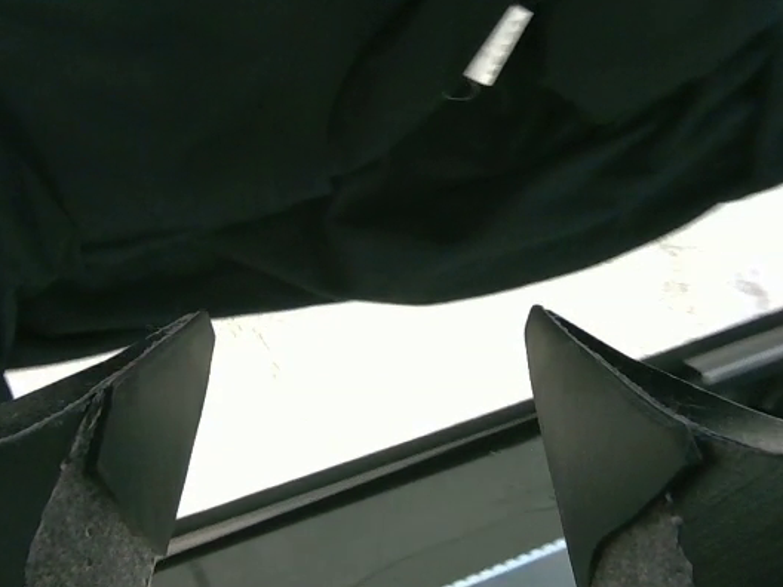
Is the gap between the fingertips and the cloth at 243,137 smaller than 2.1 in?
No

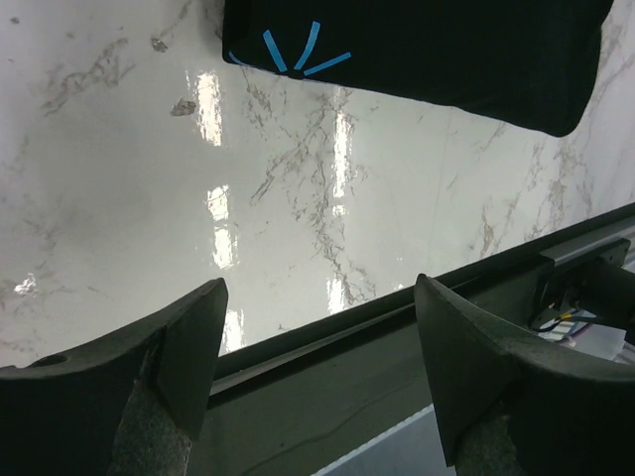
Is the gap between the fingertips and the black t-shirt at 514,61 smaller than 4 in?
No

